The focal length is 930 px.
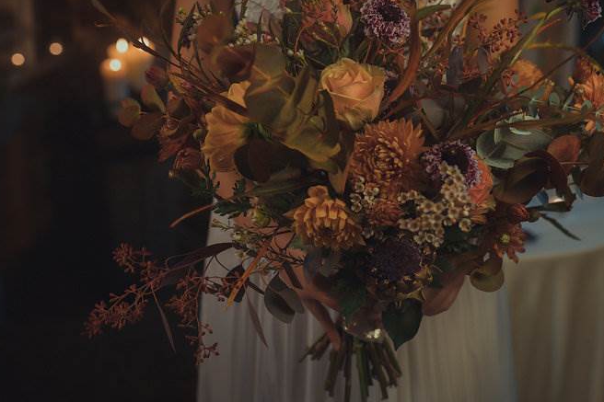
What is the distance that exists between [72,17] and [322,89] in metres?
3.96

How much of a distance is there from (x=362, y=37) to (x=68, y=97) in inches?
147

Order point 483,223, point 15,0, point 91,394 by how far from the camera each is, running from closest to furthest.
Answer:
point 483,223
point 91,394
point 15,0

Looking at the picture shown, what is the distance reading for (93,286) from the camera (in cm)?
401

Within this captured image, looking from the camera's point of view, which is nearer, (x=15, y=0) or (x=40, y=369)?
(x=40, y=369)

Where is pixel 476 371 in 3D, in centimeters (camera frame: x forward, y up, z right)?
(152, -28, 29)

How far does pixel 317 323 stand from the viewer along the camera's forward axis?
1.45 meters

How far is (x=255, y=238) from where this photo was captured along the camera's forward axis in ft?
3.60

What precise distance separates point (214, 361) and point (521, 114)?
81cm

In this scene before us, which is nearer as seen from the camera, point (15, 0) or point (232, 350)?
point (232, 350)

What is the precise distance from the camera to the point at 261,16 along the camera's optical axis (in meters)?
1.10

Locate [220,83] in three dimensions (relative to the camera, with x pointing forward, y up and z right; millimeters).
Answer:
(1016, 129, -89)

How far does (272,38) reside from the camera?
1051 millimetres

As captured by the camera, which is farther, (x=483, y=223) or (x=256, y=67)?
(x=483, y=223)

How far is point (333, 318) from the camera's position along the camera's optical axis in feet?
4.63

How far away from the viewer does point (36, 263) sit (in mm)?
4205

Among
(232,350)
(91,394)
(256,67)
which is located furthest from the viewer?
(91,394)

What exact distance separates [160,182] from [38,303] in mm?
698

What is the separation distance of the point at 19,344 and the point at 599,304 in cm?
218

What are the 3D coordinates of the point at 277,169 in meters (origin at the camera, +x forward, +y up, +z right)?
(0.99, 0.03, -0.03)

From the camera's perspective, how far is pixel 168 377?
10.8 feet

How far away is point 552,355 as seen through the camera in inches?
93.8

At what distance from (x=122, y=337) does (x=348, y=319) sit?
8.59 ft
